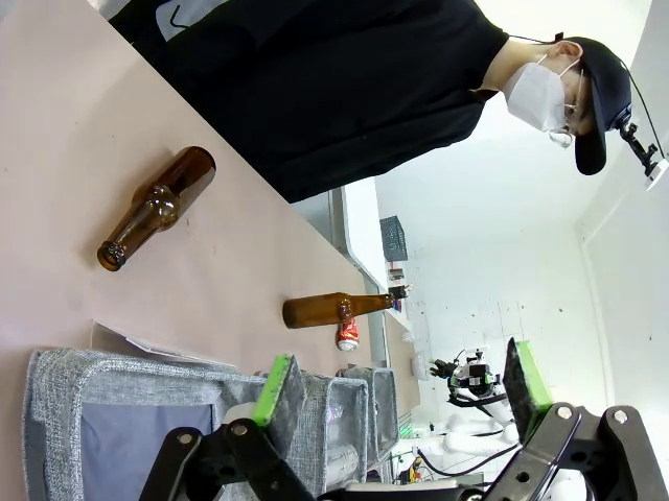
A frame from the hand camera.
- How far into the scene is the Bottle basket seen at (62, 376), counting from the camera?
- ~19.0 centimeters
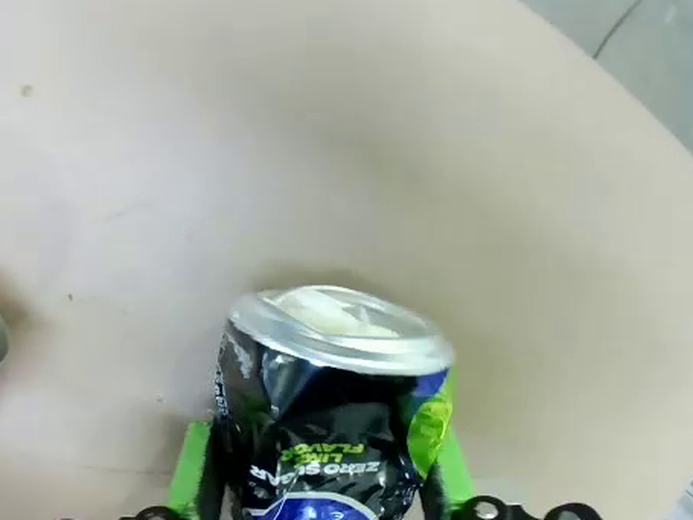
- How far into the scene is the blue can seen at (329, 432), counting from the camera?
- ~11.4 centimeters
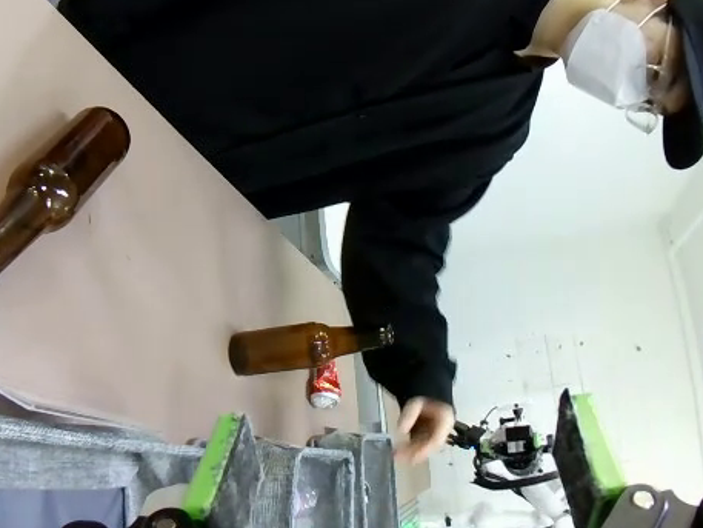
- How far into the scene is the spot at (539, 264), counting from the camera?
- ~375.6 centimeters
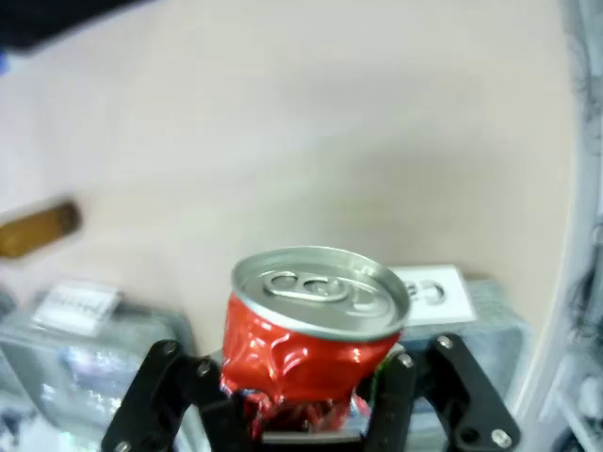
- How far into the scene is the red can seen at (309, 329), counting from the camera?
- ~9.1 centimeters
